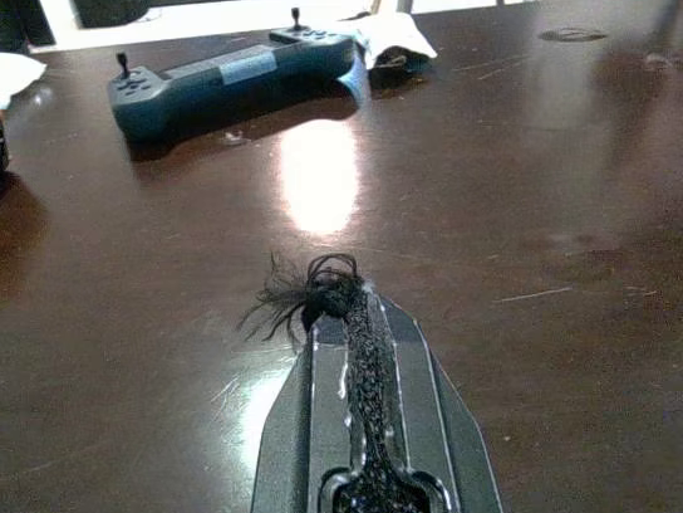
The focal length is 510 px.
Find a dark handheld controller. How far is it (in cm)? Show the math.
Position in the image: (146, 98)
Opposite edges: (110, 105), (351, 43)
Size in pixels = sqrt((351 - 110)^2 + (105 - 43)^2) = 249 px
Real size: about 17.9 cm
Distance from the camera = focal length * real size / size in pixels = 510 * 17.9 / 249 = 36.7 cm
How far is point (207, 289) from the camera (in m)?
0.230
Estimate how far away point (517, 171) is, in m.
0.272
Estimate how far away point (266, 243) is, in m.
0.251
